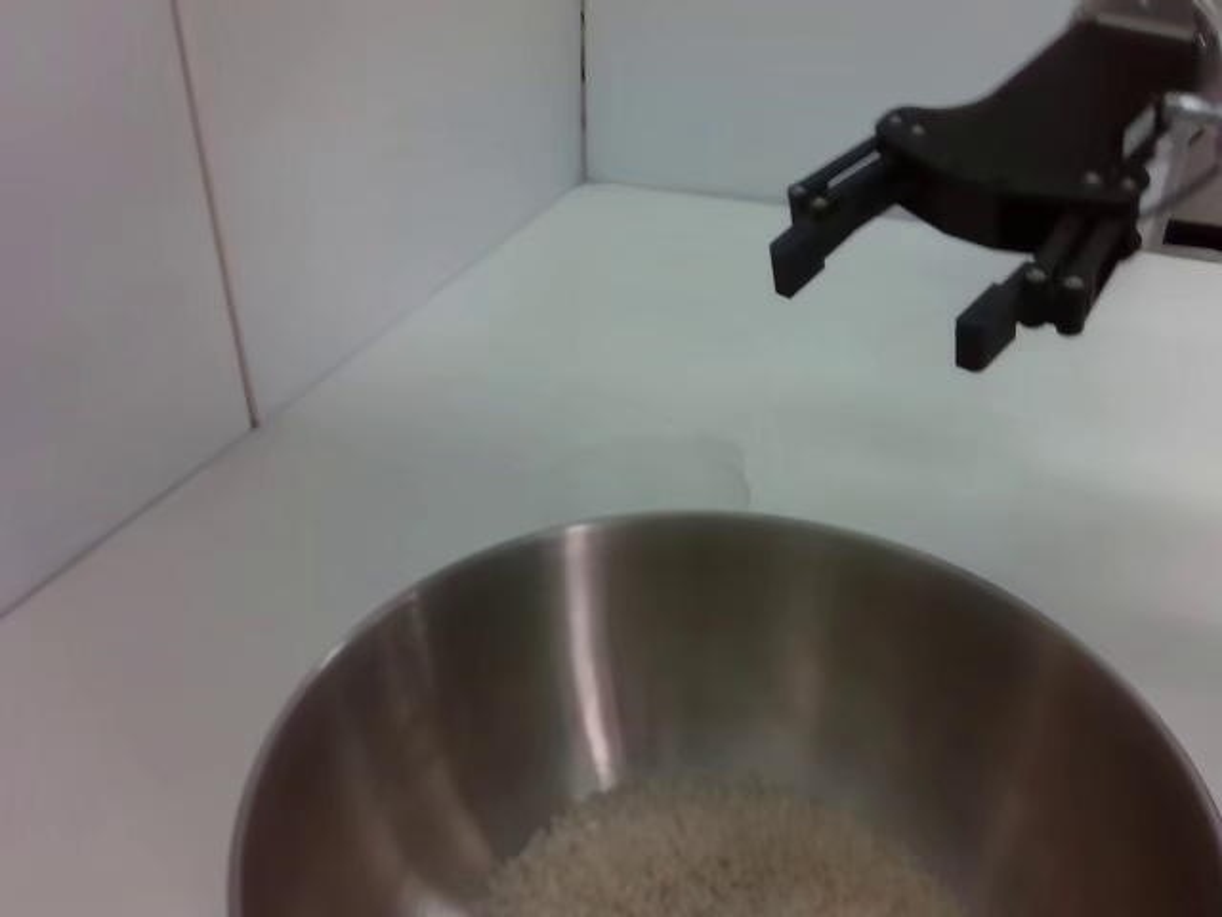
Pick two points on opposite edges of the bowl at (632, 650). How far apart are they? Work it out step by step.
Real size ~ 21.6 cm
Edges: (281, 714), (1156, 714)
Apparent size = 1156 - 281 = 875 px
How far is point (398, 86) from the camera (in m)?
0.62
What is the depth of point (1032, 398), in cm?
59.8
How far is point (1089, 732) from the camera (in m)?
0.31
